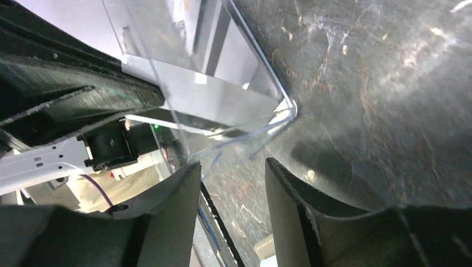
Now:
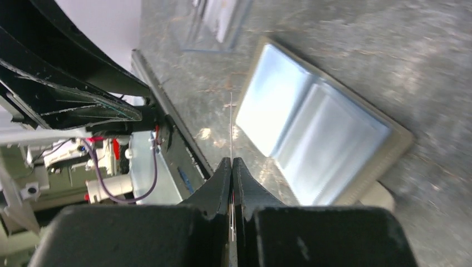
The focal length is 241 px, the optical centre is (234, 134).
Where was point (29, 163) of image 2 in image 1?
hidden
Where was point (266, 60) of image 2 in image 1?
hidden
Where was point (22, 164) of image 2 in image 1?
hidden
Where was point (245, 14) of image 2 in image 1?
[270, 135]
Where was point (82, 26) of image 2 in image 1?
[53, 15]
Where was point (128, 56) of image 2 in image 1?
[119, 38]
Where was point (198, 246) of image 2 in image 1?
on the gripper
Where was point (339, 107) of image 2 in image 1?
out of view
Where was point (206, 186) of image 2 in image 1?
on the gripper
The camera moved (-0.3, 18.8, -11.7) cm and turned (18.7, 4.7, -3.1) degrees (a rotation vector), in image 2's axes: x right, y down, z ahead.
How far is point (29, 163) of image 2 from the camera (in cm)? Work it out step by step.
In image 1: hidden, so can't triangulate
Depth by eye ~ 78.8 cm
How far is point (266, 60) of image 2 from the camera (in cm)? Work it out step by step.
In image 1: hidden, so can't triangulate
Depth by eye ~ 23.0 cm
